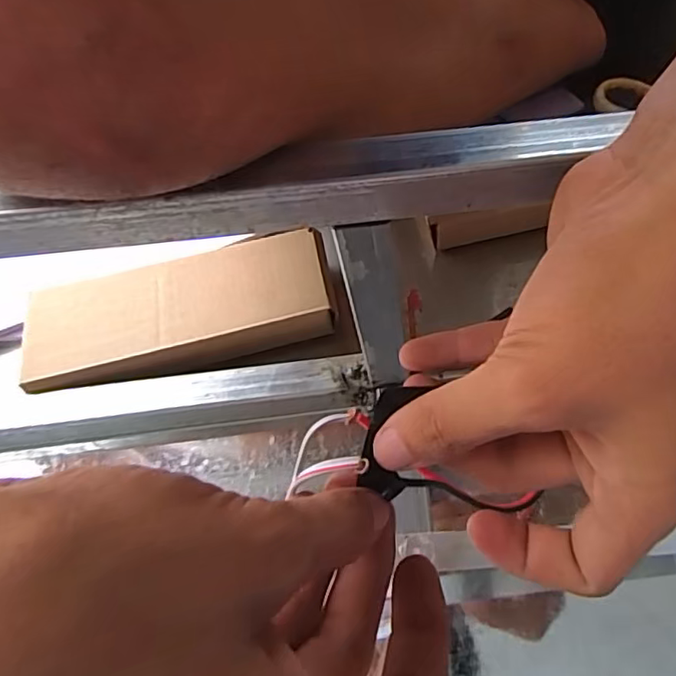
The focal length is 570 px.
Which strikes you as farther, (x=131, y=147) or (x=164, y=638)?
(x=131, y=147)

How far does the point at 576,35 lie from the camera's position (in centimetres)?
34.0

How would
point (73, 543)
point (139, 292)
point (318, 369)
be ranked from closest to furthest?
point (73, 543), point (318, 369), point (139, 292)

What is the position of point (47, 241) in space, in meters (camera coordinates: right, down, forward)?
(-0.089, -0.031, 0.198)

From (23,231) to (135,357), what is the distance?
134 millimetres

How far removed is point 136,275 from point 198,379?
0.074m

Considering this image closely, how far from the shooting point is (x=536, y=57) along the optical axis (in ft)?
0.997

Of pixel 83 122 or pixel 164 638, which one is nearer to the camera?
pixel 164 638

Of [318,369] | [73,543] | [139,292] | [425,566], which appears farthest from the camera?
[139,292]

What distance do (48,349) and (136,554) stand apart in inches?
9.30

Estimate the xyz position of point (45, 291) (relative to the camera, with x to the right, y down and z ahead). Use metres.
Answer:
(-0.153, -0.027, 0.341)

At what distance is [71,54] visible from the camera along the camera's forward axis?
0.126 meters

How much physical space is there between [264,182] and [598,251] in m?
0.104

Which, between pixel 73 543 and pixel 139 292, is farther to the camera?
pixel 139 292

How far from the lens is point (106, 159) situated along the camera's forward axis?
14.5cm

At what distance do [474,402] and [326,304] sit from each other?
173 mm

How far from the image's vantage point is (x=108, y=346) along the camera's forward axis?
0.314m

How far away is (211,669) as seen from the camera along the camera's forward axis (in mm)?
107

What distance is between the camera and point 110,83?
132 millimetres

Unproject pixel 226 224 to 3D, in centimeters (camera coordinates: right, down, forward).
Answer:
(-3.4, -3.7, 19.2)

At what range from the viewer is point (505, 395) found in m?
0.136

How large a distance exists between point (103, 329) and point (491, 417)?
24.1cm

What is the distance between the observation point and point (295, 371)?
30.0 centimetres
